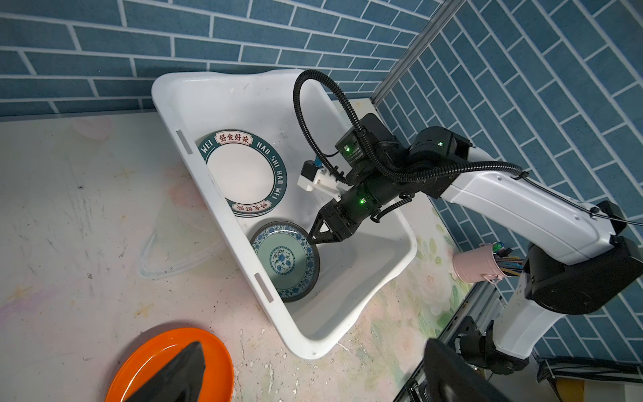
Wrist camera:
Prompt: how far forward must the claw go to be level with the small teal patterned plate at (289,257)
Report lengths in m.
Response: 0.31

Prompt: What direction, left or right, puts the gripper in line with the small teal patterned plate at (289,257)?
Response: left

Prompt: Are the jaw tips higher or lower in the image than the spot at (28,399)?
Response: higher

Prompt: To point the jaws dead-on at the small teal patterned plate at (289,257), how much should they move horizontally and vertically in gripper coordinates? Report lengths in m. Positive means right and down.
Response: -0.04, 0.18

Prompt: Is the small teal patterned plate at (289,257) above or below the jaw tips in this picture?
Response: above

